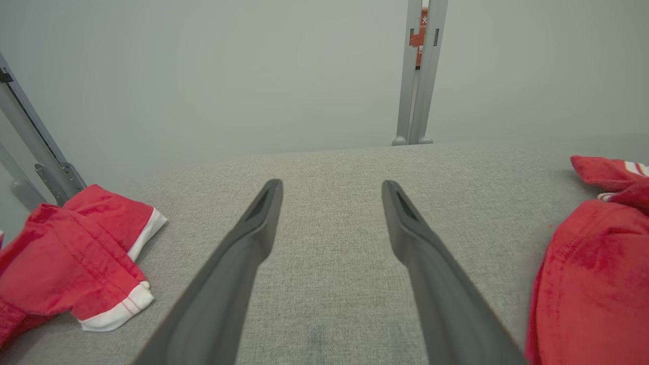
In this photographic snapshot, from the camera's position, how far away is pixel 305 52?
0.561m

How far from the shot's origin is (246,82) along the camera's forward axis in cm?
59.8

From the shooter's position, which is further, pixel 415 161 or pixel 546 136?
pixel 546 136

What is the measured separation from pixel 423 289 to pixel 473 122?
70.0 cm

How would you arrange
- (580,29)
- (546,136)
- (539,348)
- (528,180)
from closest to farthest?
(539,348)
(528,180)
(580,29)
(546,136)

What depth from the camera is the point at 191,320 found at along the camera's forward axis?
0.053 meters

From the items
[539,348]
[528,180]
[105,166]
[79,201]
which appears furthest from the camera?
[105,166]

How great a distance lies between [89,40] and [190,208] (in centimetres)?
58.6

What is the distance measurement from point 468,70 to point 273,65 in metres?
0.458

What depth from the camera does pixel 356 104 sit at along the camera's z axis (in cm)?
62.6

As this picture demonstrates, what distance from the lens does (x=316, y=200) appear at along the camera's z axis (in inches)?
10.40

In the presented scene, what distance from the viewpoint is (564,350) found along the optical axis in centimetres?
13.2

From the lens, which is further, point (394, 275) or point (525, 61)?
point (525, 61)

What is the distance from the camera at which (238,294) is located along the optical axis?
65 mm

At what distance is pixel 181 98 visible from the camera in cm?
61.7

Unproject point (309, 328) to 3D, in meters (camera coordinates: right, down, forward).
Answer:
(-0.009, 0.100, 0.158)

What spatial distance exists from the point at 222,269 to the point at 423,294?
0.180 ft

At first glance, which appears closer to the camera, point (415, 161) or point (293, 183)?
point (293, 183)

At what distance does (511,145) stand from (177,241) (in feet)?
1.426

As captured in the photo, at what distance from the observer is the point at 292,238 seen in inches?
8.73

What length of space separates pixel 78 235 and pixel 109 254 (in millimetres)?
28

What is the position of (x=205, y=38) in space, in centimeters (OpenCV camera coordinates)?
(-26.2, -30.5, 54.6)

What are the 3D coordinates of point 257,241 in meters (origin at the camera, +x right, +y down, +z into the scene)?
(-0.020, 0.021, 0.077)
